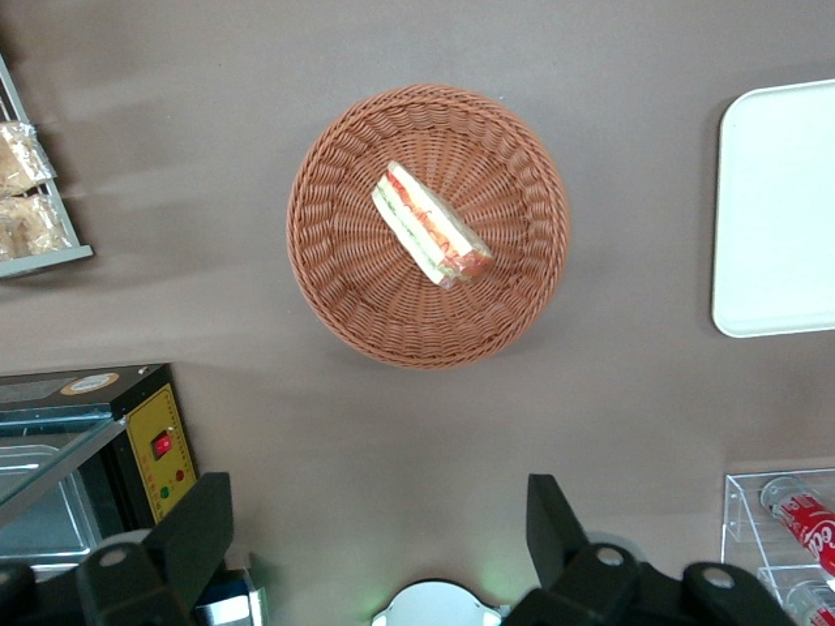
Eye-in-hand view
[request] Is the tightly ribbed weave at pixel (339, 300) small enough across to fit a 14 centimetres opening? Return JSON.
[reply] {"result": false}
